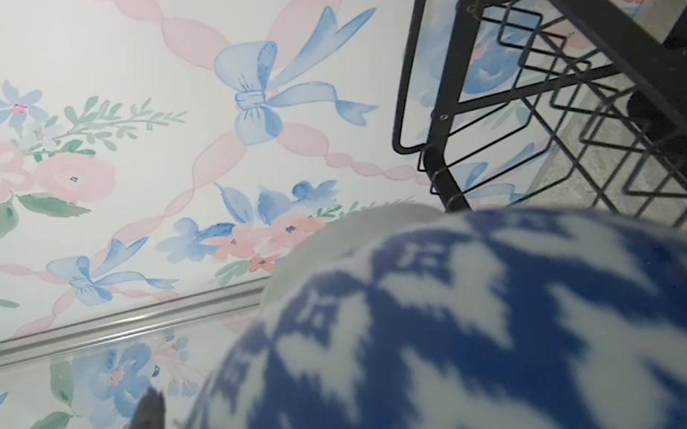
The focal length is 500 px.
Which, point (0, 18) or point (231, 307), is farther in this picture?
point (231, 307)

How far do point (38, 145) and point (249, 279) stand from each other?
1.433 ft

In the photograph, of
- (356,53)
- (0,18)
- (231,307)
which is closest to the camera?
(0,18)

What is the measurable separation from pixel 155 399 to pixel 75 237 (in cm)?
59.2

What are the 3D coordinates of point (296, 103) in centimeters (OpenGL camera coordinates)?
(-5.1, 11.0, -52.8)

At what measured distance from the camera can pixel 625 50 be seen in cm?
24.0

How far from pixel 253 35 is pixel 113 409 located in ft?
1.942

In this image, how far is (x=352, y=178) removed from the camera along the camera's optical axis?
67.6 cm

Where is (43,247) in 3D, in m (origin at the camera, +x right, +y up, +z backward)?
(-0.387, -0.047, -0.583)

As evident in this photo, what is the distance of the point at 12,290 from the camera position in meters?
0.639

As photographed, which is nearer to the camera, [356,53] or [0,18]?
[0,18]

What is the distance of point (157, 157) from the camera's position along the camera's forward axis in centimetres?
52.3

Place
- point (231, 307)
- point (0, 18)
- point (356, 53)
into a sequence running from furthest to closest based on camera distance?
point (231, 307), point (356, 53), point (0, 18)

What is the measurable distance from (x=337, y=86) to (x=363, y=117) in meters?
0.066

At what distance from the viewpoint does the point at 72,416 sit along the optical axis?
0.722 m

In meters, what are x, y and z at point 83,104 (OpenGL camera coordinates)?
(-0.247, 0.097, -0.426)

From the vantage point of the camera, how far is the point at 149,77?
1.410 ft

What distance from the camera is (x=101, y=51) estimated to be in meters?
0.388

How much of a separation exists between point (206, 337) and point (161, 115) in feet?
1.431

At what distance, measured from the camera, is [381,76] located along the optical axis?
21.18 inches

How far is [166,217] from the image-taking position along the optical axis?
24.31 inches

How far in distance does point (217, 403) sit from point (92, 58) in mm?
406
